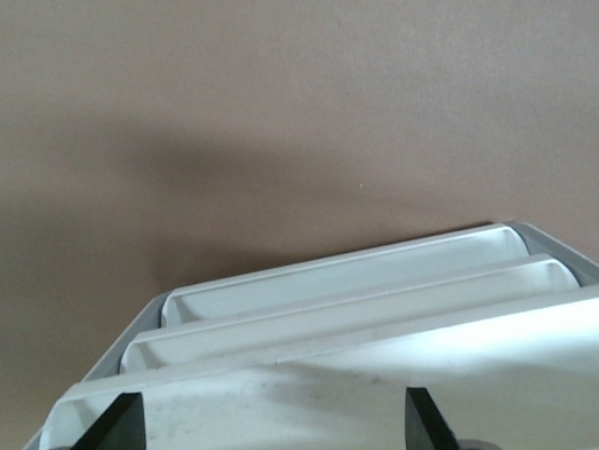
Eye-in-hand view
Between the spot at pixel (369, 233) and the drawer seen at (335, 363), the nearer to the camera turns out to be the drawer seen at (335, 363).
The 3D distance between the spot at pixel (272, 227) and the drawer seen at (335, 363) comes to 16 centimeters.
The spot at pixel (482, 117) is at a depth of 30 centimeters.
